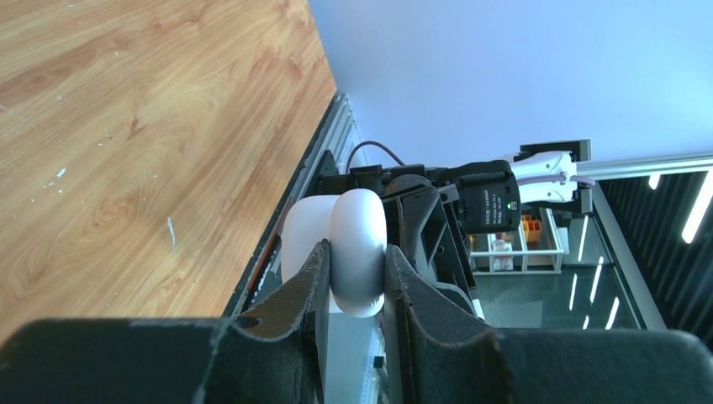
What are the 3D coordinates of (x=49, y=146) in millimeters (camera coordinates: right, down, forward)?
(-218, -41, 250)

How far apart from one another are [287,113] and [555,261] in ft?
14.160

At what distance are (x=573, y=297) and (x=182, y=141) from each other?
4.505m

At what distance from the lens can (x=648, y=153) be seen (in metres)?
0.825

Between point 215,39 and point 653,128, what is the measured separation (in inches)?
34.85

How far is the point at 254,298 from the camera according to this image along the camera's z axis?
1.512 feet

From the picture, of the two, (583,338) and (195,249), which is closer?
(583,338)

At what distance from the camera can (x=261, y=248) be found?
0.487m

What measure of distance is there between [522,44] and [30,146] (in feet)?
2.539

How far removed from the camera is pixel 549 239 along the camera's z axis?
4.228 meters

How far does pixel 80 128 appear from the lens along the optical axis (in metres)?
0.271

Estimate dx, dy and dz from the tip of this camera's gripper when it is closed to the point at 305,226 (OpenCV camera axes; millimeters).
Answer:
(-25, -8, 17)

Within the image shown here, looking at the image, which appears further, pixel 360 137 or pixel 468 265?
pixel 360 137

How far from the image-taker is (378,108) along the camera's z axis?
2.866 ft

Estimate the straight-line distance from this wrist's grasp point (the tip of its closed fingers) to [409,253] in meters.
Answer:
0.034

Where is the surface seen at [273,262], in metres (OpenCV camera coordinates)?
(-0.125, 0.079, 0.510)

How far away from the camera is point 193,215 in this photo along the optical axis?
373 millimetres

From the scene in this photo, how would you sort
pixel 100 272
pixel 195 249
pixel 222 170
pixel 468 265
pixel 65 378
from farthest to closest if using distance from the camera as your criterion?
pixel 222 170, pixel 195 249, pixel 100 272, pixel 468 265, pixel 65 378

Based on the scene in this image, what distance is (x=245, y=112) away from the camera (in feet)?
1.550

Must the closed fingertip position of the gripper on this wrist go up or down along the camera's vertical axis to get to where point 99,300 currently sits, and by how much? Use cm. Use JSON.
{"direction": "down", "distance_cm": 5.4}

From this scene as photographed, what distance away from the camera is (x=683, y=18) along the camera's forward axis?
2.112 ft

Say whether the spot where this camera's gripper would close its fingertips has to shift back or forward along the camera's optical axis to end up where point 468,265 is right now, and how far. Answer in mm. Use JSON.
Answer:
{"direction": "forward", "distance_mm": 106}

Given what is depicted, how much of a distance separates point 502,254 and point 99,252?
4.447 metres

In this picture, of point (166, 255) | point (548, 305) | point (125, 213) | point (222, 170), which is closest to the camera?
point (125, 213)

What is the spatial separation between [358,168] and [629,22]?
0.570 metres

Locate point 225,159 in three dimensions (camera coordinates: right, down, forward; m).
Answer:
(-0.163, -0.055, 0.430)

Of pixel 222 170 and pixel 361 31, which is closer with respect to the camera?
pixel 222 170
